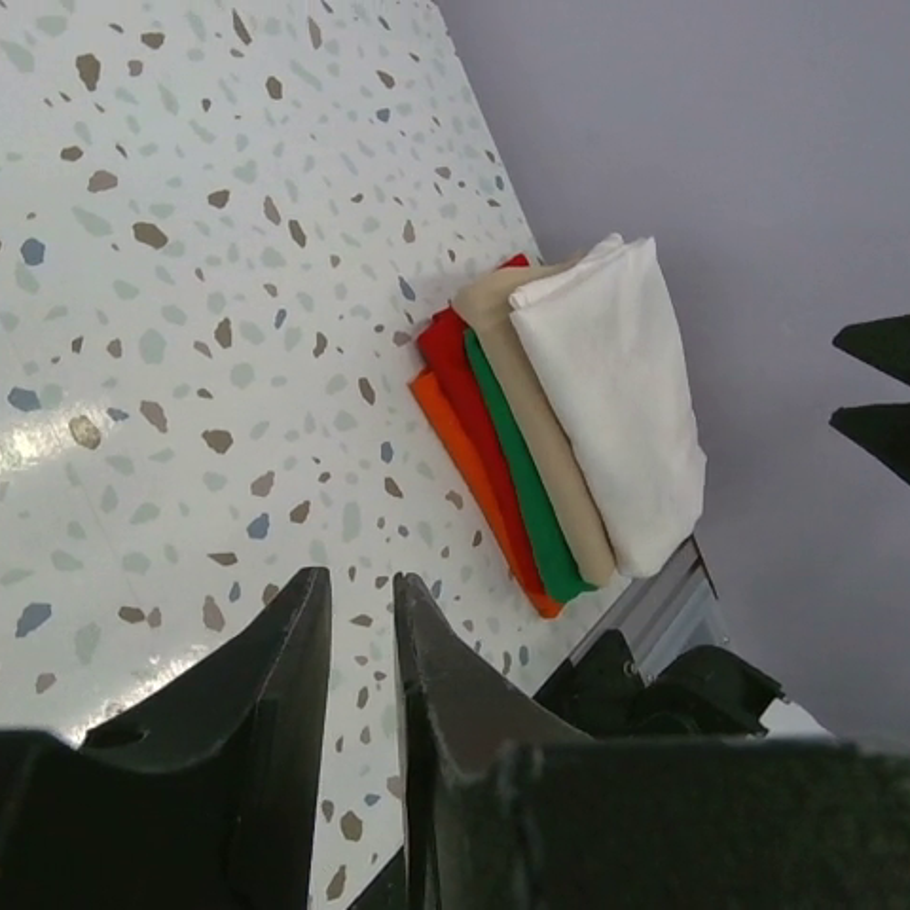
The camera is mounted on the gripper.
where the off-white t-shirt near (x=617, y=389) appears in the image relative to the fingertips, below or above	above
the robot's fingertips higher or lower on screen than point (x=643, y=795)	higher
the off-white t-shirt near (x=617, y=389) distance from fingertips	16.8 in
